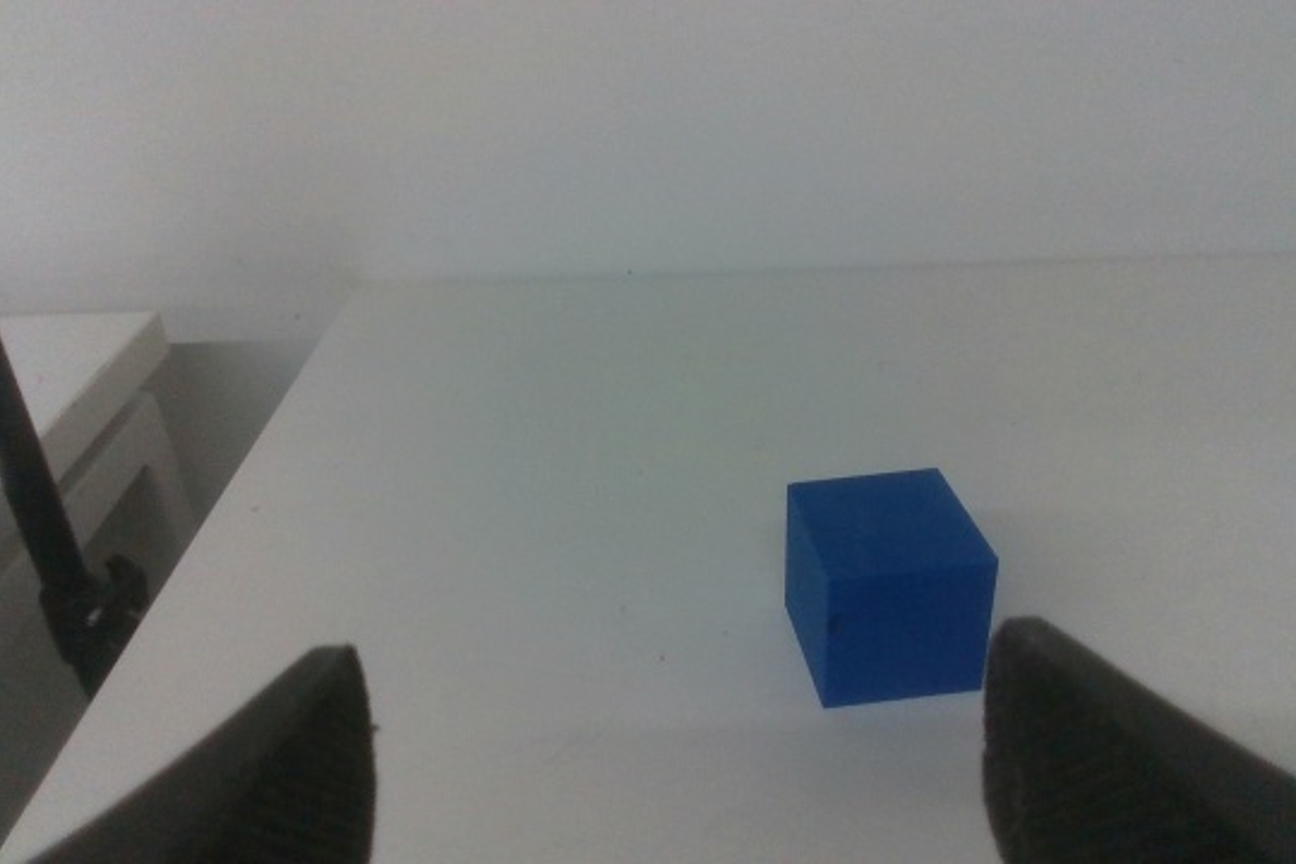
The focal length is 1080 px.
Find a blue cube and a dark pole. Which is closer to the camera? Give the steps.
Blue cube: at (894, 560), depth ≈ 31.1 cm
Dark pole: at (87, 601), depth ≈ 48.5 cm
Comparison: 31.1 < 48.5
Closer: blue cube
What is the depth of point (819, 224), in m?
0.626
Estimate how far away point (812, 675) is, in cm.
34.2
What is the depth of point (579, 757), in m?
0.323
